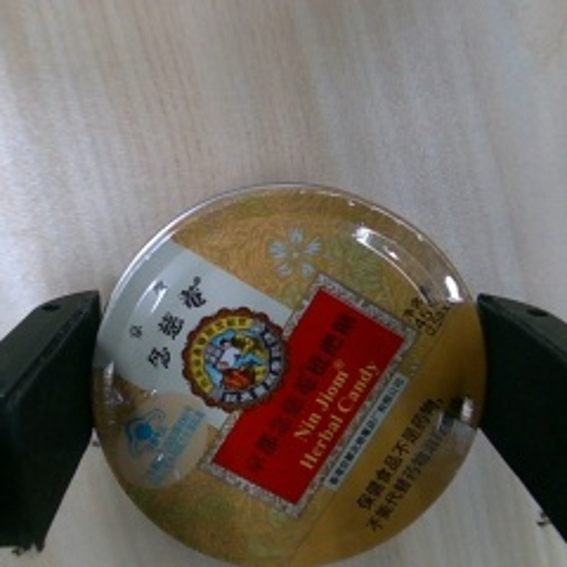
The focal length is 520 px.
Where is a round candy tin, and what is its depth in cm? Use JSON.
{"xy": [291, 350], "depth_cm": 7.5}
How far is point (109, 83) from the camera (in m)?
0.103
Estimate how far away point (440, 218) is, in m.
0.113
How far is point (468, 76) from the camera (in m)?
0.108
